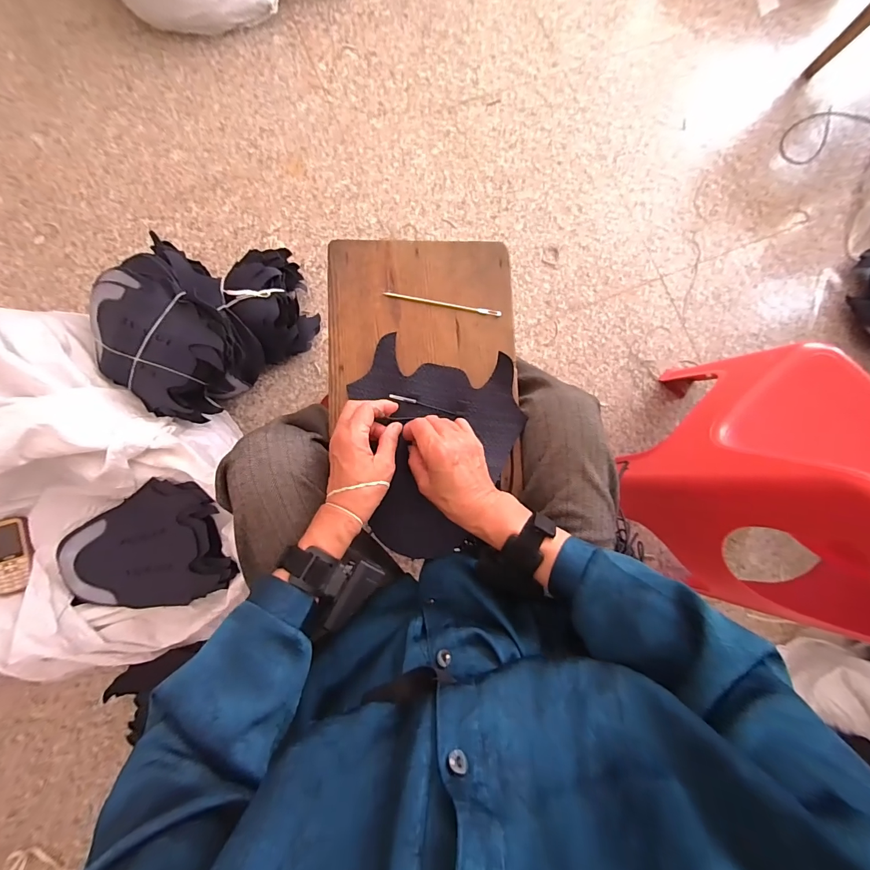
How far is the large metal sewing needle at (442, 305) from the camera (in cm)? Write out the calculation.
Opposite edges: (383, 294), (502, 314)
Physical size ≈ 15.2 cm
Apparent size = √((502 − 383)² + (314 − 294)²) = 121 px
Focal length ≈ 390 px
Distance = focal length × physical size / apparent size = 390 × 15.2 / 121 = 49.0 cm
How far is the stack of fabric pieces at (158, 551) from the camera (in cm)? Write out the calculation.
Opposite edges: (57, 564), (237, 564)
Physical size ≈ 32.3 cm
Apparent size = 237 − 57 = 180 px
Distance = focal length × physical size / apparent size = 390 × 32.3 / 180 = 70.0 cm
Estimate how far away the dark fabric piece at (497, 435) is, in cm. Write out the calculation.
Opposite edges: (395, 333), (395, 552)
Physical size ≈ 25.6 cm
Apparent size = 552 − 333 = 219 px
Distance = focal length × physical size / apparent size = 390 × 25.6 / 219 = 45.6 cm
